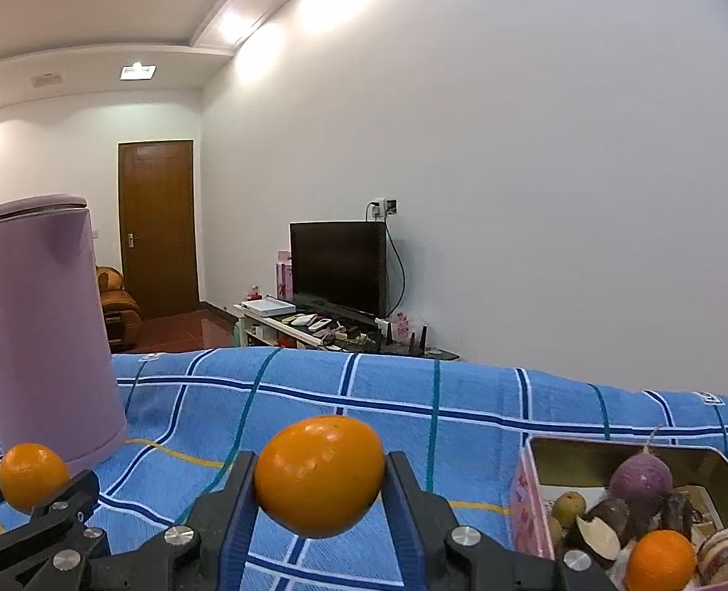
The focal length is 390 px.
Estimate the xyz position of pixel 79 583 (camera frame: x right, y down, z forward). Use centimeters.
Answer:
(-5.3, 5.2, 4.2)

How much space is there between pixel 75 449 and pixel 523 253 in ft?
4.600

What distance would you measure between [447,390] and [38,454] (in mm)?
291

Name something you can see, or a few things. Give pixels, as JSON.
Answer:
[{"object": "purple round vegetable", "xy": [640, 478]}]

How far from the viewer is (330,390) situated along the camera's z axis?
1.040ft

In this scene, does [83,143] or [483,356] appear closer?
[483,356]

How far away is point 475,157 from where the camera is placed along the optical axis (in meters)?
1.441

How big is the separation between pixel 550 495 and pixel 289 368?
24.8 cm

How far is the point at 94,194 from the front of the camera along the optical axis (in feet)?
10.907

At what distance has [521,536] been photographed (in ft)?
0.598

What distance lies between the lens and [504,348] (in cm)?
141.1

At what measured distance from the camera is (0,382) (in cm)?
19.4

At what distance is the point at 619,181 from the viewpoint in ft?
3.330

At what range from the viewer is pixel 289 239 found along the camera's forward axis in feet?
8.518

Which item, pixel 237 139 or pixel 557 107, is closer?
pixel 557 107

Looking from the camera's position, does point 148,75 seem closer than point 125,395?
No

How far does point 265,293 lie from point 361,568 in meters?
2.872

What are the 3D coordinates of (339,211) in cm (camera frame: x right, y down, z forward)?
(-13.1, -47.9, 214.6)
